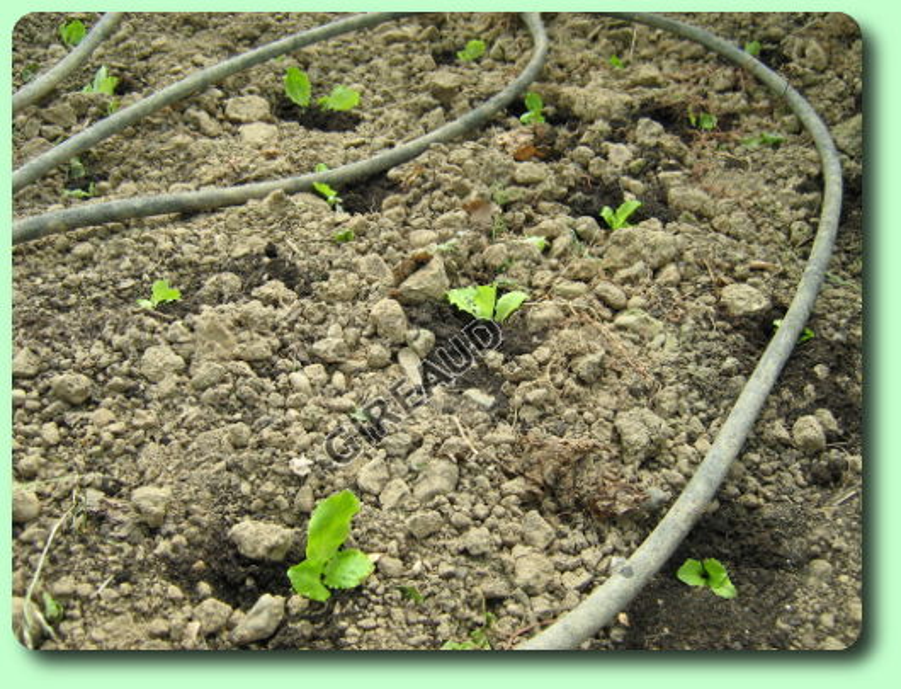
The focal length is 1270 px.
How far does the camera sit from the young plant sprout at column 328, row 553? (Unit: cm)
79.3
